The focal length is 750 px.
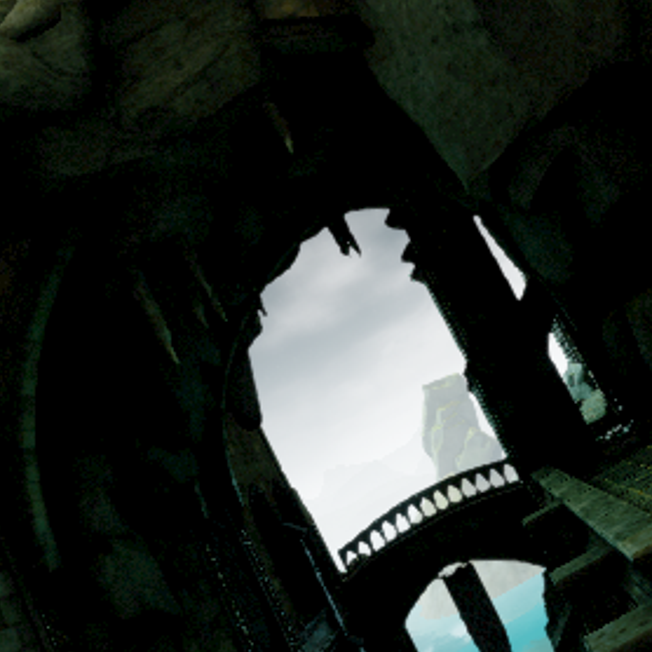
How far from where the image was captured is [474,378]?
26.1 m

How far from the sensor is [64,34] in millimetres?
14125

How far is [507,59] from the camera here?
11996 mm

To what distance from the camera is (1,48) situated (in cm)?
1364

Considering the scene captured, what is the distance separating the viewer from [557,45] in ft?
38.4

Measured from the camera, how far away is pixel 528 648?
68882mm

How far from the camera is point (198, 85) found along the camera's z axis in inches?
570

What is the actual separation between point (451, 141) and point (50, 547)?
10.0 m

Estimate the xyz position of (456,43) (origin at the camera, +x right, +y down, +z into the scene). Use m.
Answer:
(2.34, -4.87, 12.57)

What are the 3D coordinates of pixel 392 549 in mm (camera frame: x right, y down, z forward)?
(3159, 9392, 31824)

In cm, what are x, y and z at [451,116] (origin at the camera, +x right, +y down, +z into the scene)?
(241, -386, 1347)

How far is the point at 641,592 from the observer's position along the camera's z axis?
9862 mm

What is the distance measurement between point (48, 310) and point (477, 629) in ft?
89.4

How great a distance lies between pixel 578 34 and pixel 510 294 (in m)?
15.1

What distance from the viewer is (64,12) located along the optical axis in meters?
14.2
